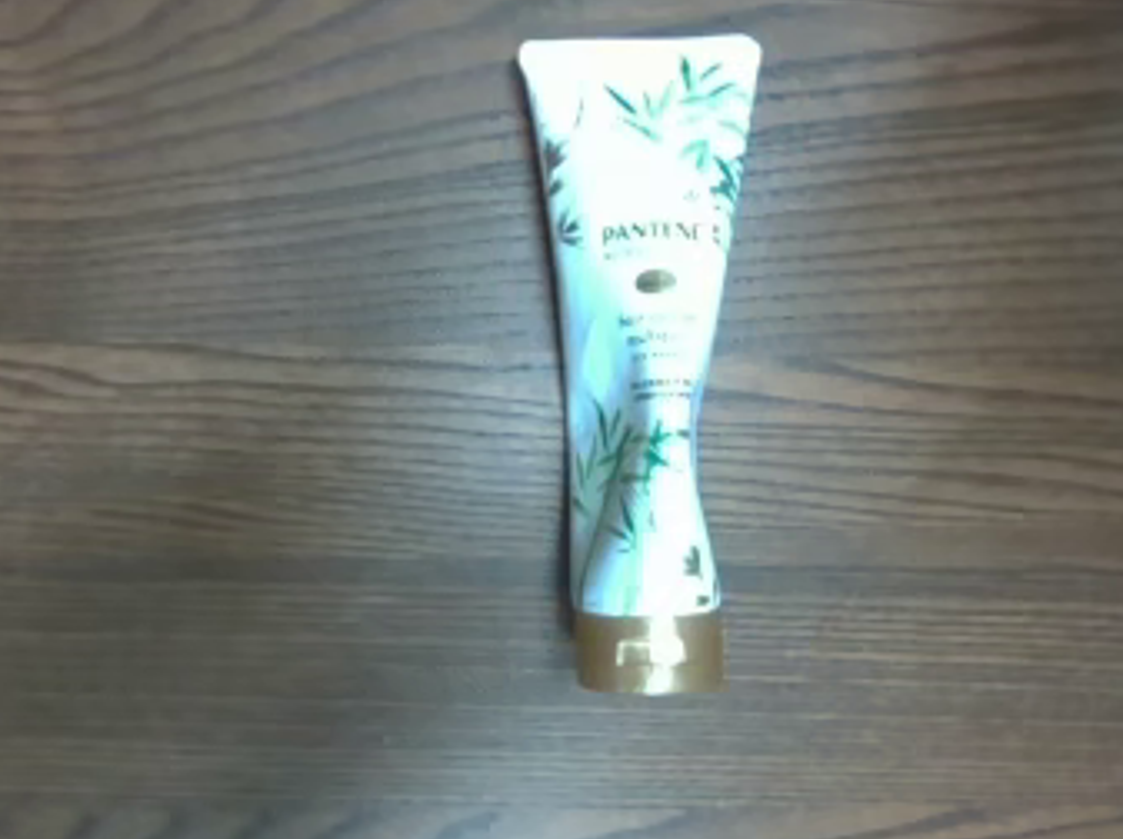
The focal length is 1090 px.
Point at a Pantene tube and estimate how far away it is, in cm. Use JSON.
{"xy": [641, 98], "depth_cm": 34.4}
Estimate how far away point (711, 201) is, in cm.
34.1
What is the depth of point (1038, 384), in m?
0.386
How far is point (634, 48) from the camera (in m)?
0.350
